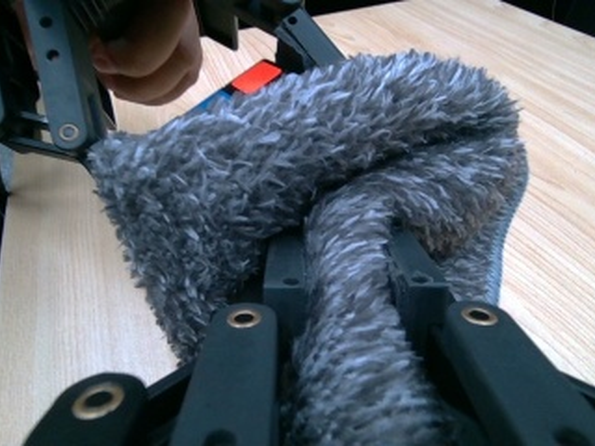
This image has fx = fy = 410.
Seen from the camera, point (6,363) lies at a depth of 19.6 cm.
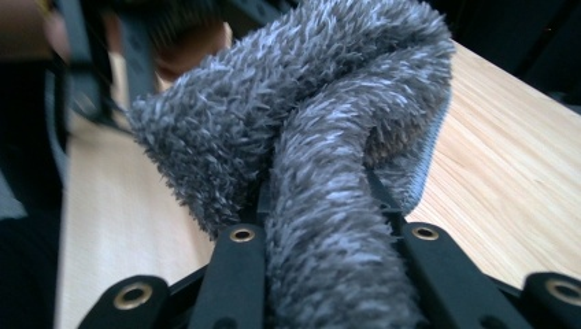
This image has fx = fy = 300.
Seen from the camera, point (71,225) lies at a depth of 21.4 cm.
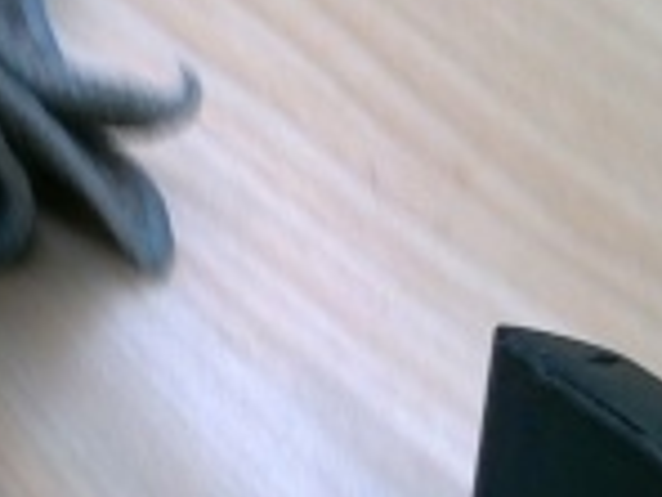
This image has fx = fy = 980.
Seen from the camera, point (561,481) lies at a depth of 8.9 cm.
